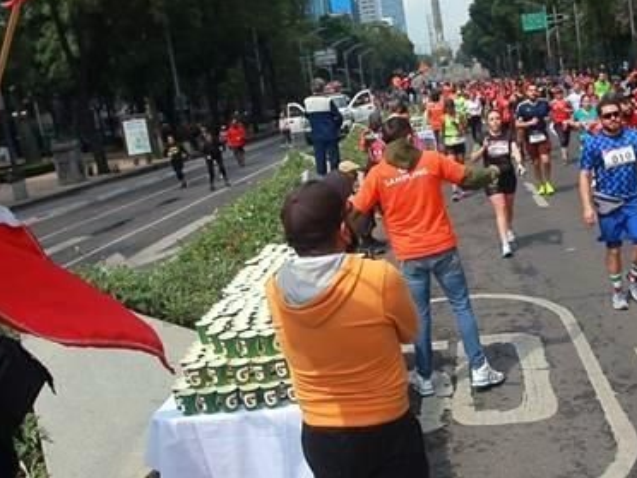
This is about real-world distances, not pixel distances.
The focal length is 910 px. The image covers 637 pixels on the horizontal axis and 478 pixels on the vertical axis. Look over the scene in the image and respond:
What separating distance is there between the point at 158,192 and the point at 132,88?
95.0 feet

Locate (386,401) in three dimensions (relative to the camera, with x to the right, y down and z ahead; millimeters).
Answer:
(238, 559, 3137)

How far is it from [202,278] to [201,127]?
30.8m

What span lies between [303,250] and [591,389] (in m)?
3.42

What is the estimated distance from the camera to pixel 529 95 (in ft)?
53.1

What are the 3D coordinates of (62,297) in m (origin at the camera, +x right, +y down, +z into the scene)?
(-0.65, 0.15, 2.50)

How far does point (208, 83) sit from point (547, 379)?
196ft

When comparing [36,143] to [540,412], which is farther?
[36,143]

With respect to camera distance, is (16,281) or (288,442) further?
(288,442)

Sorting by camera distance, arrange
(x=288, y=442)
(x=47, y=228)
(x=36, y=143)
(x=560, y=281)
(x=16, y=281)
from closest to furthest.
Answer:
(x=16, y=281), (x=288, y=442), (x=560, y=281), (x=47, y=228), (x=36, y=143)

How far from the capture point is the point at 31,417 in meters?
5.06

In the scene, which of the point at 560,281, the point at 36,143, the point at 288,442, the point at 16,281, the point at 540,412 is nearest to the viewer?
the point at 16,281

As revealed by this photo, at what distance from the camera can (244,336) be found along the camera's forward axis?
14.0ft

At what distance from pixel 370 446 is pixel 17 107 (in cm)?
5617

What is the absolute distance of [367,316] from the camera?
3092mm

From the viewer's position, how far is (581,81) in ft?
88.8

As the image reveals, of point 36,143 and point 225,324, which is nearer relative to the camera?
point 225,324

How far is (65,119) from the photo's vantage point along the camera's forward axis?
67.3m

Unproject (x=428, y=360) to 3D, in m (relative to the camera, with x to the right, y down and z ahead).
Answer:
(0.76, 0.83, 6.15)

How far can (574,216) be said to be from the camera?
12.5 meters

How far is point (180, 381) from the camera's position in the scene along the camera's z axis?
4500mm

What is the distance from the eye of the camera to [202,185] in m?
30.0

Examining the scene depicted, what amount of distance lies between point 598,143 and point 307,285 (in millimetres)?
5072
